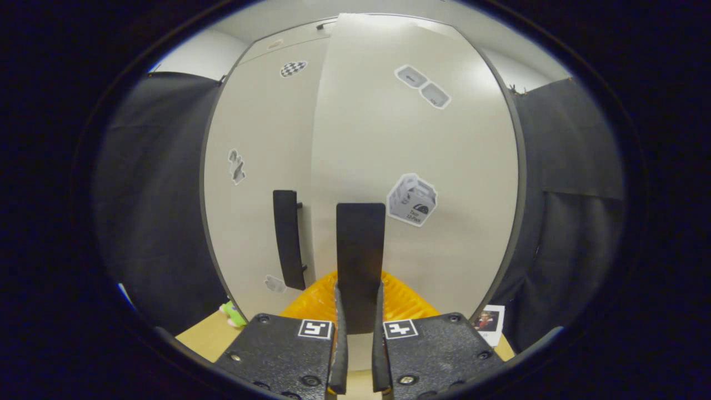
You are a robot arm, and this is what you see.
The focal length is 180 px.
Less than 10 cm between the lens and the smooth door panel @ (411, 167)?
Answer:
no
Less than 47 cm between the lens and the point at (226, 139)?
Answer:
yes
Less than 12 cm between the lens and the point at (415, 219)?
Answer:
no
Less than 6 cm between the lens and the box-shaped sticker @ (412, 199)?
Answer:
no
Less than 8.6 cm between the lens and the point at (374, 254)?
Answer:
no
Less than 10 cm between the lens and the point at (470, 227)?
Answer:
no
